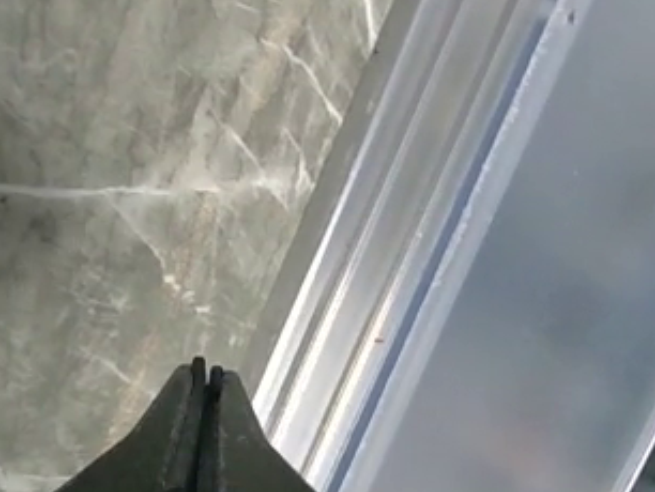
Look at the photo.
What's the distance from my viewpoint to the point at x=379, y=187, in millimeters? 246 millimeters
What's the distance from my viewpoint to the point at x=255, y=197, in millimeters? 208 millimeters
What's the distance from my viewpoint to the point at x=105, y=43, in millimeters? 158 millimeters
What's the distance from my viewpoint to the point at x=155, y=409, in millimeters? 117 millimeters
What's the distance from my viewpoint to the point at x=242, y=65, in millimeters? 188 millimeters
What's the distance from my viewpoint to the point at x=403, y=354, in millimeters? 295 millimeters
